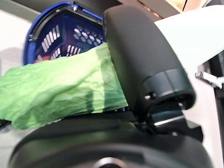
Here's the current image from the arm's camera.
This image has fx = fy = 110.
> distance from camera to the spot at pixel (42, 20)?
about 32.6 cm
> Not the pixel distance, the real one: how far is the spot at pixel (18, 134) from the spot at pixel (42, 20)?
about 52.8 cm
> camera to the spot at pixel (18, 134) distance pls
about 49.3 cm
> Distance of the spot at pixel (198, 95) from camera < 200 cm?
yes
